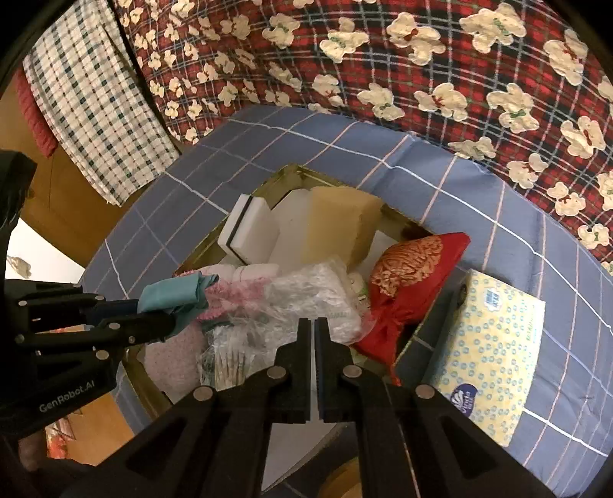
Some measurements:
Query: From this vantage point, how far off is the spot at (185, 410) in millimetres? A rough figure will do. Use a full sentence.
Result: In camera coordinates, the spot at (185, 410) has a depth of 55 millimetres.
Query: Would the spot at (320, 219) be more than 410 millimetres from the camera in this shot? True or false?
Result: False
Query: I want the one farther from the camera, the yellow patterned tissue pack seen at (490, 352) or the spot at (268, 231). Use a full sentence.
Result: Between the yellow patterned tissue pack seen at (490, 352) and the spot at (268, 231), the one lying at greater depth is the spot at (268, 231).
